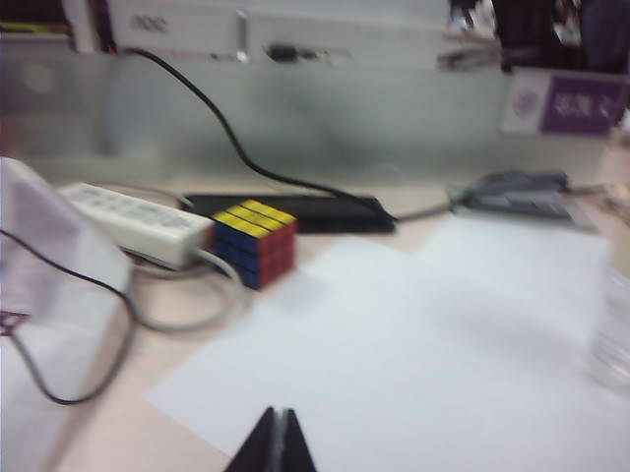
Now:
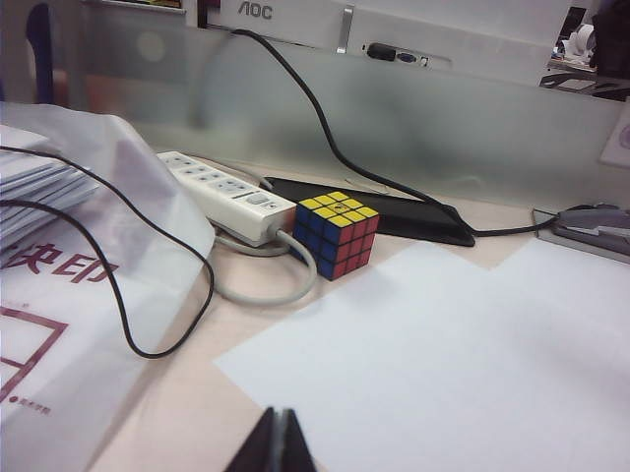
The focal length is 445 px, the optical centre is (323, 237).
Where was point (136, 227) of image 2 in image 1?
[43, 271]
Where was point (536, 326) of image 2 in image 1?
[456, 299]
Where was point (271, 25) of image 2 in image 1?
[169, 38]
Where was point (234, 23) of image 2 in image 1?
[131, 40]
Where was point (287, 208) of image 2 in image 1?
[203, 226]
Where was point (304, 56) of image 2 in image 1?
[204, 68]
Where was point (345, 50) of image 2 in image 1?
[245, 55]
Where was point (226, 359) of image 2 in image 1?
[156, 390]
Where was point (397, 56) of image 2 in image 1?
[297, 54]
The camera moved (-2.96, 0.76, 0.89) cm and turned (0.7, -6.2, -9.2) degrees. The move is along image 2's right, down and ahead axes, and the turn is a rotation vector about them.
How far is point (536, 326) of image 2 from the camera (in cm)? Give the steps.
Same point in image 1: (456, 299)
Lens distortion: small
Without the rotation = (456, 299) rotated by (-0.7, 6.2, 9.2) degrees = (498, 332)
Disparity in x = 498 - 536 = -38 px
Pixels from centre = 498 - 323 = 175 px
Depth = (focal length · move right - pixels from centre · move ahead) / disparity = (445 · (-2.96) - 175 · 0.89) / (-38) = (-1317.2 - 155.75) / (-38) = -1472.95 / (-38) = 38.8 cm
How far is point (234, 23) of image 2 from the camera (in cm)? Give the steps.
Same point in image 1: (131, 40)
Lens distortion: small
Without the rotation = (131, 40) rotated by (-0.7, 6.2, 9.2) degrees = (218, 30)
Disparity in x = 218 - 234 = -16 px
Pixels from centre = 218 - 323 = -105 px
Depth = (focal length · move right - pixels from centre · move ahead) / disparity = (445 · (-2.96) - (-105) · 0.89) / (-16) = (-1317.2 - (-93.45)) / (-16) = -1223.75 / (-16) = 76.5 cm
